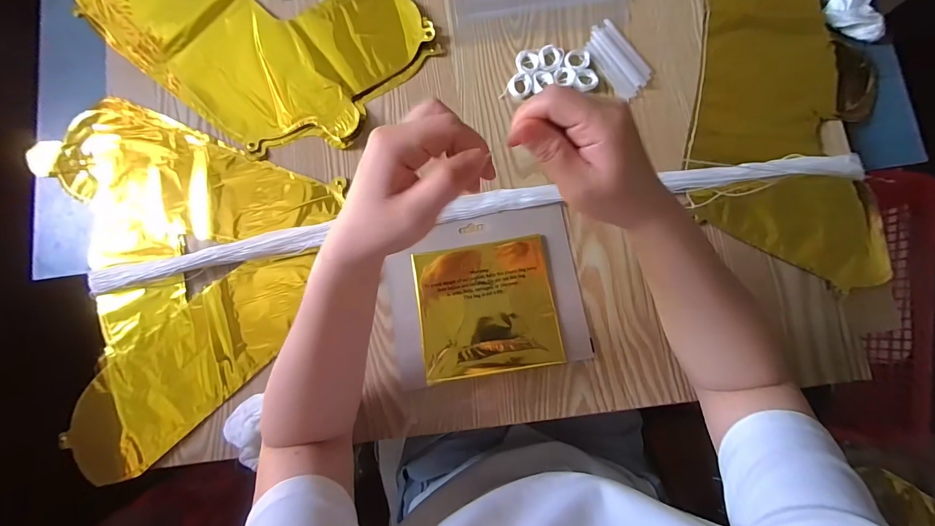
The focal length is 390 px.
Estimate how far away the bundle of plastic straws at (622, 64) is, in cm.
43.1
